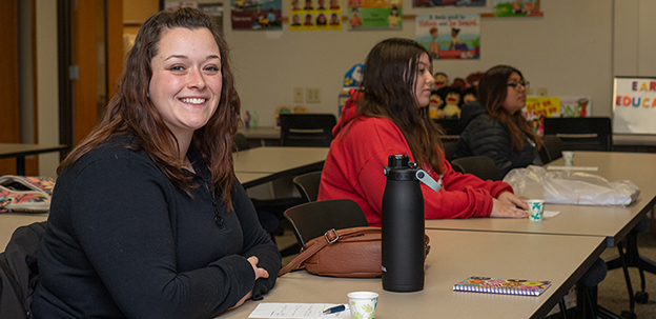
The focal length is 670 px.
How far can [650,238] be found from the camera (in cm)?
487

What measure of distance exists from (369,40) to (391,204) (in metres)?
5.08

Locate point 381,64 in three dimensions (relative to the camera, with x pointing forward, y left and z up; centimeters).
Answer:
(232, -18, 33)

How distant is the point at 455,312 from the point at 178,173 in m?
0.57

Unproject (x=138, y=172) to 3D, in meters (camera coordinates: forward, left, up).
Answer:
(1.15, 0.33, -0.02)

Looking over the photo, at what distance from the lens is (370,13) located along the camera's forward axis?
617 cm

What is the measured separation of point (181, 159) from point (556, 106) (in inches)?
193

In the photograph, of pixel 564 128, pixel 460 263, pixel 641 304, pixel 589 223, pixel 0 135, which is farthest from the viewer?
pixel 0 135

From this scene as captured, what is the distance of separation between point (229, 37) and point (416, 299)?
5.69 metres

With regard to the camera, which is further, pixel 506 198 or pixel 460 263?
pixel 506 198

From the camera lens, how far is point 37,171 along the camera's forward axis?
6535 mm

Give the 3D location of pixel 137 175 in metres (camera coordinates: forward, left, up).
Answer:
(1.15, 0.33, -0.03)

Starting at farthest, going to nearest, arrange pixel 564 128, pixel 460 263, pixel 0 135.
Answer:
pixel 0 135 → pixel 564 128 → pixel 460 263

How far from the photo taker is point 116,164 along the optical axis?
1.13 metres

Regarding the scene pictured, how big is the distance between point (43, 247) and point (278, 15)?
17.8ft

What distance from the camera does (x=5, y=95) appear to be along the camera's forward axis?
20.9ft

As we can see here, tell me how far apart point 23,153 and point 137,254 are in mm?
3635

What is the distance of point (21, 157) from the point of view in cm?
447

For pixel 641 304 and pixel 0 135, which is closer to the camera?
pixel 641 304

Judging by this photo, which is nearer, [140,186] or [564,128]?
[140,186]

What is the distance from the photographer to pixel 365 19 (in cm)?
620

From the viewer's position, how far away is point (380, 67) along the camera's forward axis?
2324 millimetres

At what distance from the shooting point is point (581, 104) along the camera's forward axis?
5.67 meters
